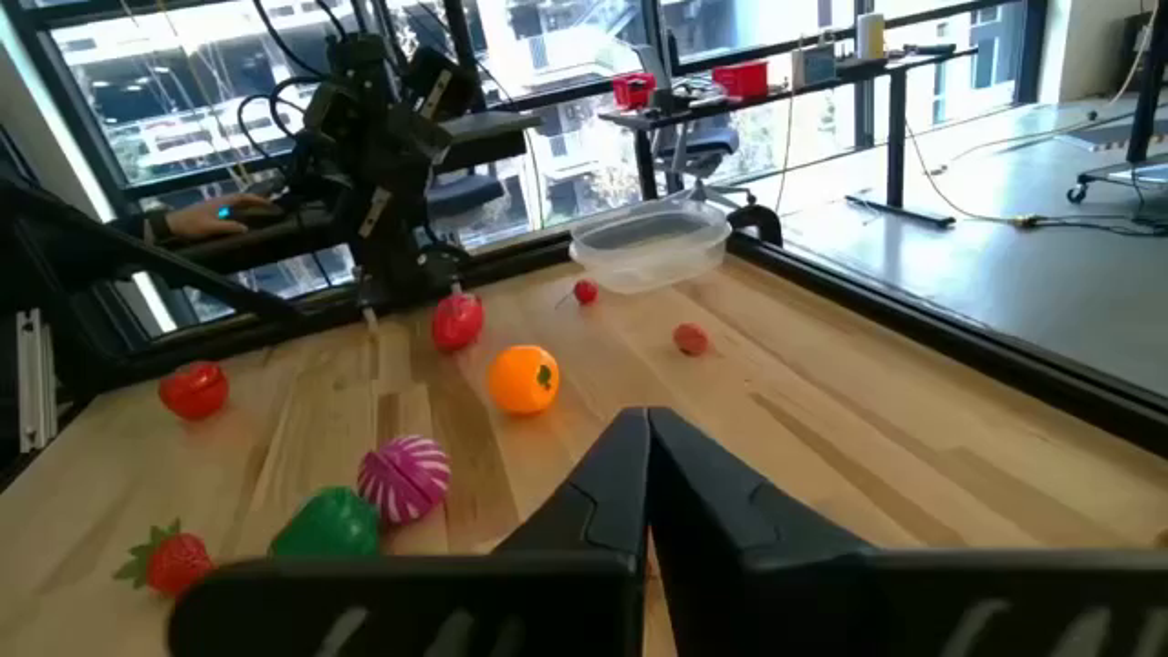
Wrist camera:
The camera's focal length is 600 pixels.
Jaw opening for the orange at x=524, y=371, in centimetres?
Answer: About 5.4 centimetres across.
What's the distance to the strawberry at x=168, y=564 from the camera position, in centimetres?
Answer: The camera is 34.0 centimetres from the strawberry at x=168, y=564.
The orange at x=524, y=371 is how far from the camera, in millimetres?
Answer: Estimated at 442 millimetres.
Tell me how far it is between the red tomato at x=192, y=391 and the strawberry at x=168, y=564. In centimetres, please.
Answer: Close to 24.5 centimetres.
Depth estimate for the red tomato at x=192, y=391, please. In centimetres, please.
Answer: 53.7 centimetres.
